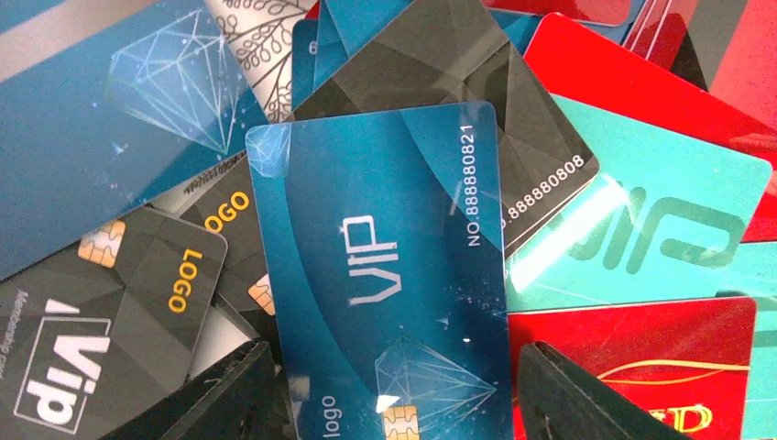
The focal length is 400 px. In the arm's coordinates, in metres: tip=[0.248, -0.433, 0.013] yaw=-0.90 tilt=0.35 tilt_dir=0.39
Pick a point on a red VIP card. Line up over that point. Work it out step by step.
Red VIP card: pixel (586, 69)
Spot straight below the gripper: (397, 362)
Offset right in the picture ≈ 0.041 m
Offset up in the picture ≈ 0.067 m
Picture right, in the arm's axes = (cos(yaw), sin(yaw)) = (cos(-0.90), sin(-0.90)) = (0.622, -0.783)
Picture up, in the arm's axes = (-sin(yaw), cos(yaw)) = (0.783, 0.622)
Move = offset right · picture right + offset up · picture up = 0.041 · (0.622, -0.783) + 0.067 · (0.783, 0.622) = (0.078, 0.010) m
Goal = tip + move = (0.248, -0.433) + (0.078, 0.010) = (0.326, -0.423) m
Distance to move = √(0.078² + 0.010²) = 0.079 m
Already lined up (within 0.02 m)? 0.079 ≥ 0.02, so no
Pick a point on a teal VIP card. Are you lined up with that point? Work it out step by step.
Teal VIP card: pixel (638, 245)
Spot straight below the gripper: (397, 362)
Offset right in the picture ≈ 0.057 m
Offset up in the picture ≈ 0.027 m
Picture right, in the arm's axes = (cos(yaw), sin(yaw)) = (cos(-0.90), sin(-0.90)) = (0.622, -0.783)
Picture up, in the arm's axes = (-sin(yaw), cos(yaw)) = (0.783, 0.622)
Move = offset right · picture right + offset up · picture up = 0.057 · (0.622, -0.783) + 0.027 · (0.783, 0.622) = (0.057, -0.028) m
Goal = tip + move = (0.248, -0.433) + (0.057, -0.028) = (0.305, -0.461) m
Distance to move = √(0.057² + (-0.028)²) = 0.064 m
Lined up (within 0.02 m)? 0.064 ≥ 0.02, so no
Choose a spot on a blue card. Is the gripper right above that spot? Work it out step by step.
Blue card: pixel (381, 226)
Spot straight below the gripper: (397, 362)
Offset right in the picture ≈ -0.003 m
Offset up in the picture ≈ 0.033 m
Picture right, in the arm's axes = (cos(yaw), sin(yaw)) = (cos(-0.90), sin(-0.90)) = (0.622, -0.783)
Picture up, in the arm's axes = (-sin(yaw), cos(yaw)) = (0.783, 0.622)
Move = offset right · picture right + offset up · picture up = -0.003 · (0.622, -0.783) + 0.033 · (0.783, 0.622) = (0.024, 0.023) m
Goal = tip + move = (0.248, -0.433) + (0.024, 0.023) = (0.272, -0.410) m
Distance to move = √(0.024² + 0.023²) = 0.033 m
Lined up (within 0.02 m)? 0.033 ≥ 0.02, so no
